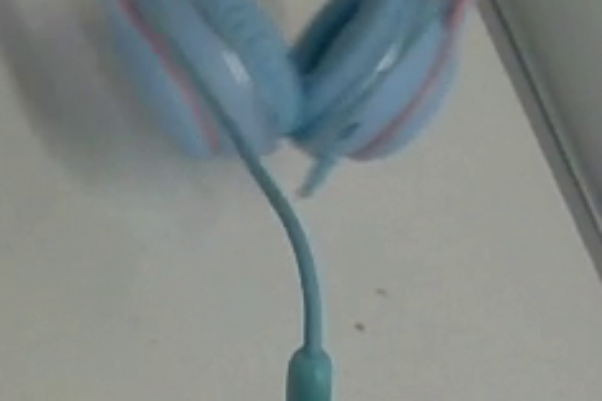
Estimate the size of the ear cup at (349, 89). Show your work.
Physical span ≈ 8.3 cm
Edge pixels: (297, 142), (438, 1)
Span in the image = √((438 - 297)² + (142 - 1)²) = 199 px
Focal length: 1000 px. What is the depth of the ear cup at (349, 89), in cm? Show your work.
Distance = focal length · physical span / span in the image = 1000 · 8.3 / 199 = 41.7 cm
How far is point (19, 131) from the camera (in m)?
0.444
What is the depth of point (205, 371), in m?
0.468
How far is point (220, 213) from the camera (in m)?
0.495
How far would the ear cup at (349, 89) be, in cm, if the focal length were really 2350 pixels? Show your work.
Distance = focal length · physical span / span in the image = 2350 · 8.3 / 199 = 98.0 cm
